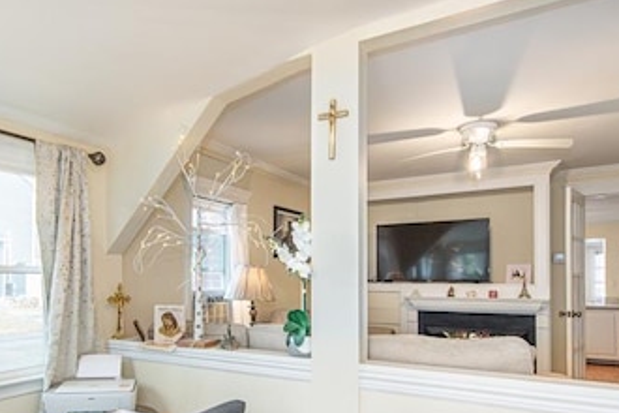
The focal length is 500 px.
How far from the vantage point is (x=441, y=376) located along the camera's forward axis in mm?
2040

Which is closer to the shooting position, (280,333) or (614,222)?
(280,333)

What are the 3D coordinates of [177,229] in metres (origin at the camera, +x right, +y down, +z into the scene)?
(-1.00, 0.18, 3.57)

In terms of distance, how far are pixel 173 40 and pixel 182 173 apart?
1392 mm

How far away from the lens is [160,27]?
201 centimetres

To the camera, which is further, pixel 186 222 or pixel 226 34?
pixel 186 222

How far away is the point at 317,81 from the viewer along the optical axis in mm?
2403

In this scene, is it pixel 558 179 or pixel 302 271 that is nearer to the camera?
pixel 302 271

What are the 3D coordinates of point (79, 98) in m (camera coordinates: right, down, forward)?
(-1.25, -0.58, 2.55)

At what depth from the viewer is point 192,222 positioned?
12.1ft

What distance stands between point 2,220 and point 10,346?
0.72m

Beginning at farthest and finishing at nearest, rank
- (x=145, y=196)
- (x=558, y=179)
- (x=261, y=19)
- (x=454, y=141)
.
(x=558, y=179), (x=454, y=141), (x=145, y=196), (x=261, y=19)

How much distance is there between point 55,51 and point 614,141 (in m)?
4.47

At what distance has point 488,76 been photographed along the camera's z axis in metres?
3.08

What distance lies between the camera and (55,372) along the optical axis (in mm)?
2505

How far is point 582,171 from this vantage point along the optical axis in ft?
19.7

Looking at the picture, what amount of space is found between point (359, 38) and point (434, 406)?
5.16ft

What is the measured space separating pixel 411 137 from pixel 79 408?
10.3 ft

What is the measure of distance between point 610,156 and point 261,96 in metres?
3.83

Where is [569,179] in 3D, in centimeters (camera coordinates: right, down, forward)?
(266, -24, 605)

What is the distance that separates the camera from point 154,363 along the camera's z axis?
8.81 feet

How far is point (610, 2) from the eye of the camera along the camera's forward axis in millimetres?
2377

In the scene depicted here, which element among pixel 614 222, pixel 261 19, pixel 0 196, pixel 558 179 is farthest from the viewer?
pixel 614 222
